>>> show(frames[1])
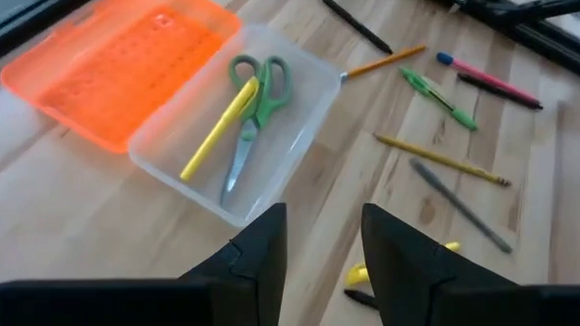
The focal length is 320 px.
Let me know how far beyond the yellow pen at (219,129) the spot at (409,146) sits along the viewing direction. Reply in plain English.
The depth of the spot at (409,146) exceeds that of the yellow pen at (219,129) by 5.8 cm.

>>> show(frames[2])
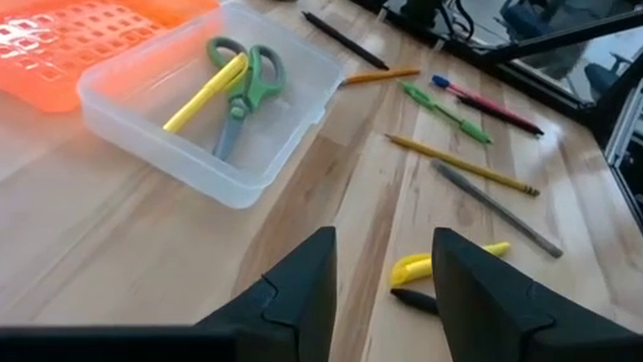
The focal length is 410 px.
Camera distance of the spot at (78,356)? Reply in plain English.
From the lens, the spot at (78,356) is about 3.6 cm away.

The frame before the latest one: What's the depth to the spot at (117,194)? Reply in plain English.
From the lens, the spot at (117,194) is about 29.4 cm away.

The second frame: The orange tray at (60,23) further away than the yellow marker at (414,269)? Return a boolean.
True

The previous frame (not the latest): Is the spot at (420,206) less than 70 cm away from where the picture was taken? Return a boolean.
True

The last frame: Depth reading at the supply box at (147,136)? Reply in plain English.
The supply box at (147,136) has a depth from the camera of 25.3 cm.

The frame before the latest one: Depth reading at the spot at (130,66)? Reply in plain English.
The distance between the lens and the spot at (130,66) is 35.4 cm.

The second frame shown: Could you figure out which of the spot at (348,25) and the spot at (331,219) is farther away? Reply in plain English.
Between the spot at (348,25) and the spot at (331,219), the more distant from the lens is the spot at (348,25).

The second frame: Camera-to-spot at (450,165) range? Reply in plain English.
The spot at (450,165) lies at roughly 42.3 cm from the camera.

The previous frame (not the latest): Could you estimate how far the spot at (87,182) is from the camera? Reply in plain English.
The distance from the camera to the spot at (87,182) is 29.4 cm.

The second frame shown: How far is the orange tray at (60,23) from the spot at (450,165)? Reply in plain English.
Between the orange tray at (60,23) and the spot at (450,165), the distance is 37.3 cm.

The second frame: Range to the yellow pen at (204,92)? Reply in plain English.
By my estimate, the yellow pen at (204,92) is 32.5 cm from the camera.

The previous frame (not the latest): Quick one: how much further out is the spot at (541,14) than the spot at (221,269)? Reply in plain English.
The extra depth of the spot at (541,14) over the spot at (221,269) is 43.8 cm.

